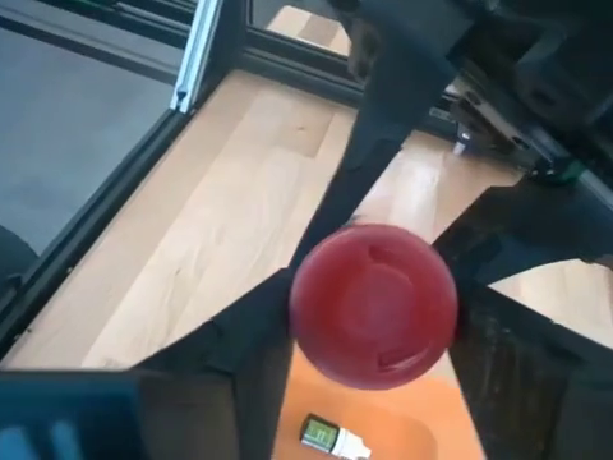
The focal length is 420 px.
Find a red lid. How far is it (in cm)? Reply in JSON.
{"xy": [372, 304], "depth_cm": 8.9}
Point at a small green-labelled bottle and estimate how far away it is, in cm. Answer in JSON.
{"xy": [333, 437], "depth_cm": 27.8}
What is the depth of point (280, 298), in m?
0.090
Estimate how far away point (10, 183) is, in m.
1.304
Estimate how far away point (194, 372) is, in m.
0.059
